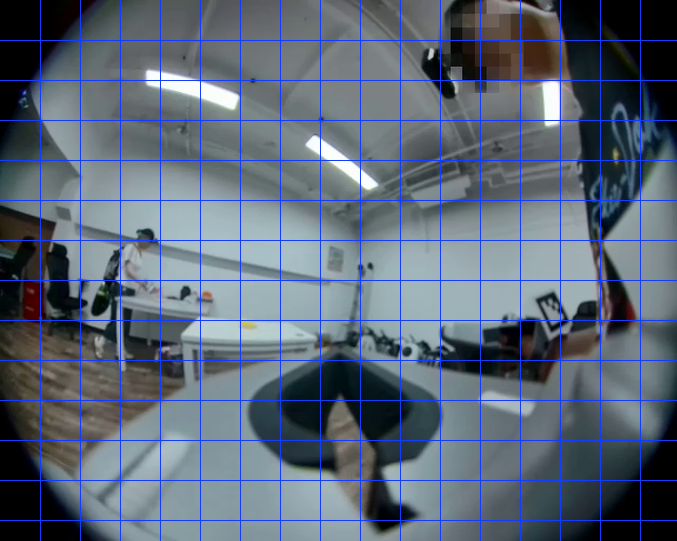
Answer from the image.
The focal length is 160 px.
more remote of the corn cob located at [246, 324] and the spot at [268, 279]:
the spot at [268, 279]
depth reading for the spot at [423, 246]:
2.8m
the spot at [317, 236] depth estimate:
3.3m
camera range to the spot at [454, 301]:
2.2m
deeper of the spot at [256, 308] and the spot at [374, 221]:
the spot at [374, 221]
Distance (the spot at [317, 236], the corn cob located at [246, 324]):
2.6m
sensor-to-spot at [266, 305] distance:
2.6m
